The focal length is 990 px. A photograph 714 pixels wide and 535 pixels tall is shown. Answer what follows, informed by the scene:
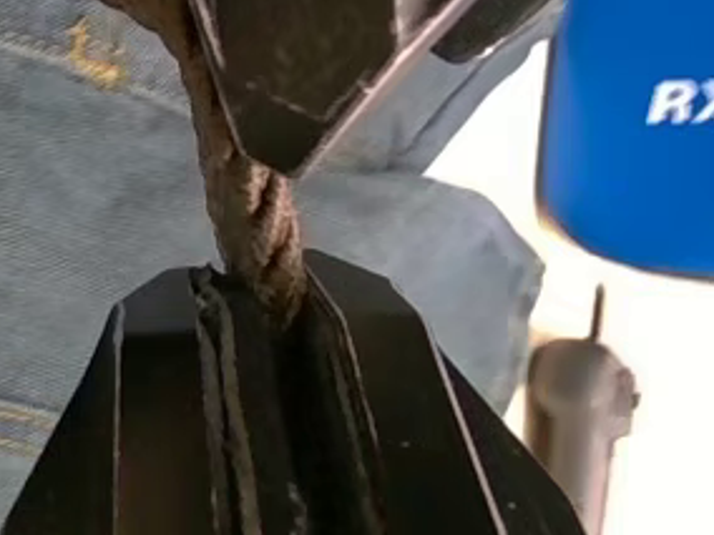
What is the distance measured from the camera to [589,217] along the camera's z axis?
0.496 m

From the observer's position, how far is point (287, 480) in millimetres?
66

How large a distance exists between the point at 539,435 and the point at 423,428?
0.468m

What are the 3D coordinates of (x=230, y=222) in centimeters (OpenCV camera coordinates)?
(-1.1, -0.4, 8.7)

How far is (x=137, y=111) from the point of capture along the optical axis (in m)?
0.241

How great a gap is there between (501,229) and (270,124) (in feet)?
1.287

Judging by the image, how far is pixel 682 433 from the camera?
579mm

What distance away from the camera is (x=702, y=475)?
57.3 centimetres

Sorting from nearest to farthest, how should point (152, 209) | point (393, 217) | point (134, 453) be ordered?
point (134, 453) < point (152, 209) < point (393, 217)

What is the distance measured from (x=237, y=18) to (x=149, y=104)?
0.610ft

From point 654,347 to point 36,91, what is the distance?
0.452 m

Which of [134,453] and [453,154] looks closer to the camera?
[134,453]

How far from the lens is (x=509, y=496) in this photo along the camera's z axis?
68 millimetres

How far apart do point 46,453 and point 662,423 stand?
1.822ft

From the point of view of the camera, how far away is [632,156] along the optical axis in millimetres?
485

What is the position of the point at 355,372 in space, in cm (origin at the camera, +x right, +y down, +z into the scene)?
(0.0, 0.8, 7.3)

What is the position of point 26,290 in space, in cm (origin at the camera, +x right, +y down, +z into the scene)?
(-7.4, 0.5, 21.5)

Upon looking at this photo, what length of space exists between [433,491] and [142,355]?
0.88 inches

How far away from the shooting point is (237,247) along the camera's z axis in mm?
86

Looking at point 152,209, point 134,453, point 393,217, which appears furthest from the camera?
point 393,217

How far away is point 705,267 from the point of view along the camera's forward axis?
0.473 metres
